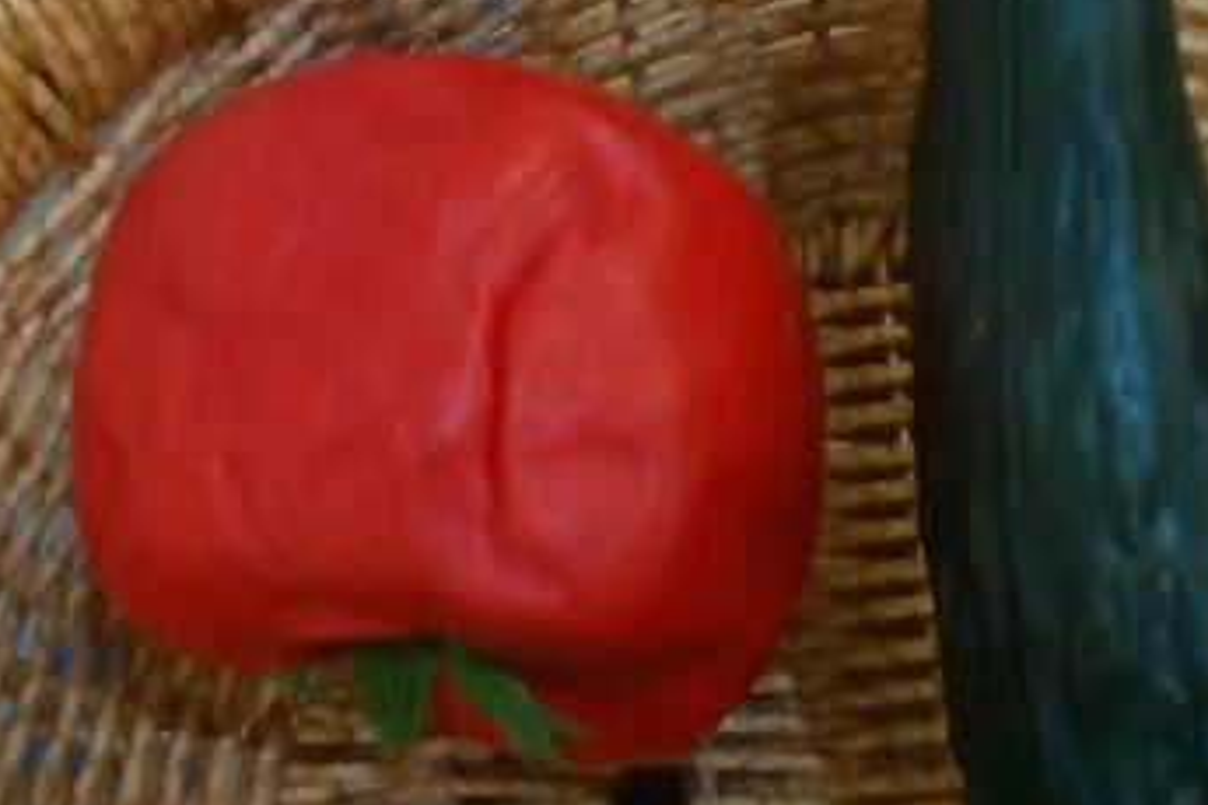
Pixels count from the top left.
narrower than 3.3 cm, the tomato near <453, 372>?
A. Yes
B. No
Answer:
B
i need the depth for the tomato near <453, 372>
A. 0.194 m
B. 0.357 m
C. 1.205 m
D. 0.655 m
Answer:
A
